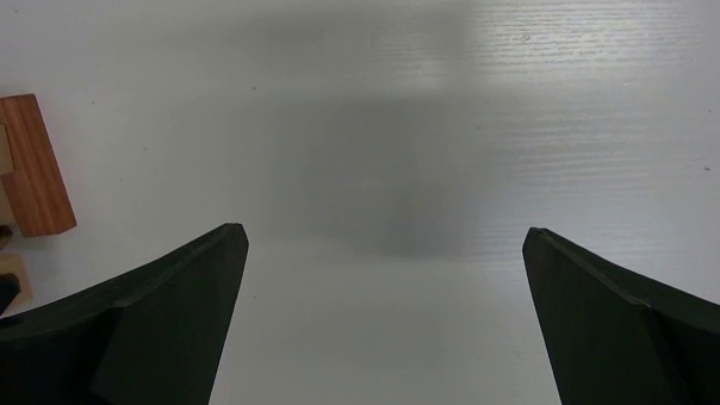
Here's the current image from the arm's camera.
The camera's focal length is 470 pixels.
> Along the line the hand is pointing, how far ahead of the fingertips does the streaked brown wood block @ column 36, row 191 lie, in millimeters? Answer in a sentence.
Ignoring sideways offset, the streaked brown wood block @ column 36, row 191 is ahead of the fingertips along the tool axis by 101 millimeters.
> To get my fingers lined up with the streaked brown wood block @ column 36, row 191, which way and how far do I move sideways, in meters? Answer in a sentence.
The left-right offset of the streaked brown wood block @ column 36, row 191 with respect to the end effector is 0.217 meters left.
